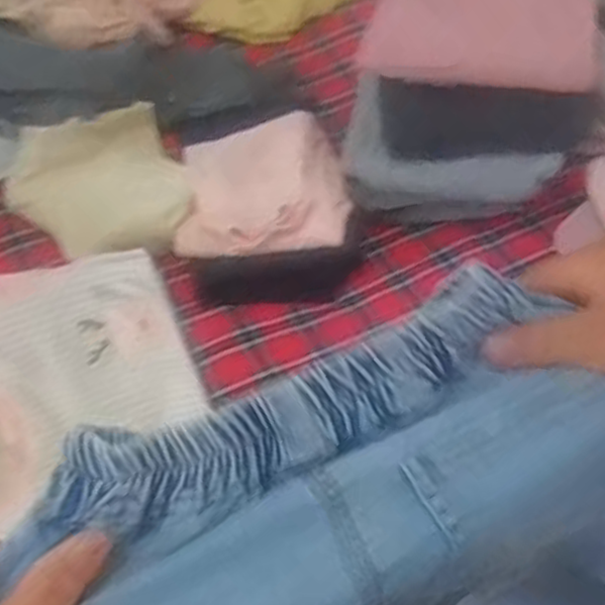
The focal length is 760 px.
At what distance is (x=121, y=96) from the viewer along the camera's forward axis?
2.725 ft

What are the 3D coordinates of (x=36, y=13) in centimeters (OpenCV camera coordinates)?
(-27.8, -30.3, 85.9)

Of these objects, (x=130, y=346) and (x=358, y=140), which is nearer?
(x=130, y=346)

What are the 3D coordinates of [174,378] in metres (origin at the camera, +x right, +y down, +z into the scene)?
(-0.103, 0.062, 0.626)

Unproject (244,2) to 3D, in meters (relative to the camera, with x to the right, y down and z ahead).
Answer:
(-0.068, -0.363, 0.970)

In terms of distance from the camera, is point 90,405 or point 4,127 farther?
point 4,127

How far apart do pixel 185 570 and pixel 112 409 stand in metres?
0.328

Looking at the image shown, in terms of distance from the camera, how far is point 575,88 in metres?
0.627

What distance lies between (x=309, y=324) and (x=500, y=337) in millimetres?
350

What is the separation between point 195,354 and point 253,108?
0.314 metres

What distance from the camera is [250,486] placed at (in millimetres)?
318

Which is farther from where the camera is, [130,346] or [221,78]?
[221,78]

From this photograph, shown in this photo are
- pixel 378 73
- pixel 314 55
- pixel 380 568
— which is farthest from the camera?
pixel 314 55

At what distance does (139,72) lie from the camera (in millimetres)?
830

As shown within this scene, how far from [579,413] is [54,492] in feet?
0.724

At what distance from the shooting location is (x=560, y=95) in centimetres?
63.8

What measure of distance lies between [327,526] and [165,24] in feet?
2.625

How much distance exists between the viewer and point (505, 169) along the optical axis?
67.7cm

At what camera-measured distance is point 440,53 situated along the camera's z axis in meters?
0.638

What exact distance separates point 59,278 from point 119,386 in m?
0.112

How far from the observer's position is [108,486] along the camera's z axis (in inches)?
11.92

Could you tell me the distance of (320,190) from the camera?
27.63 inches

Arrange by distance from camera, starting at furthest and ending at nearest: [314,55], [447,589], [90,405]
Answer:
[314,55] > [90,405] > [447,589]
